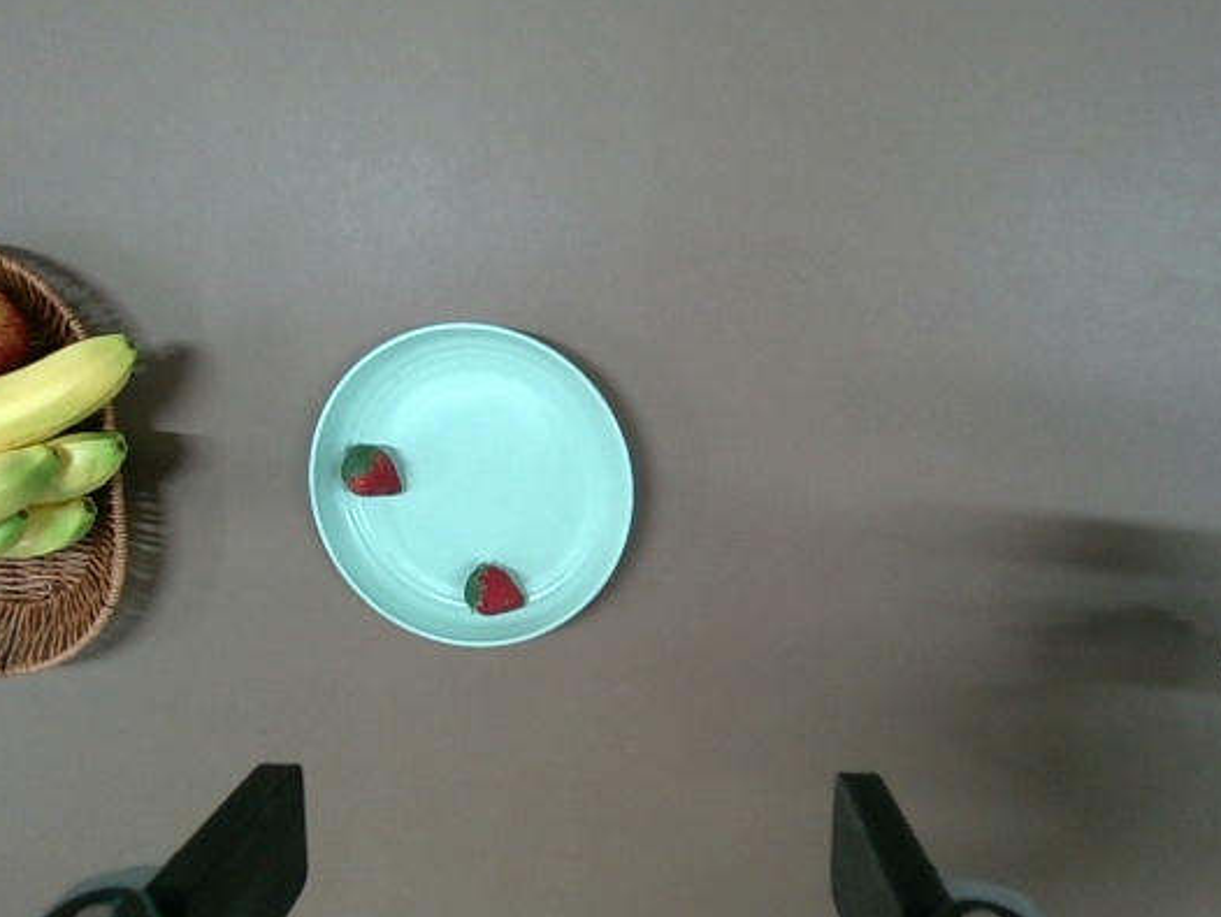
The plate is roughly 0.197 m across.
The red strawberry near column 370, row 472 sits 0.539 m from the camera.
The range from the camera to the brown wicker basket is 0.604 m.
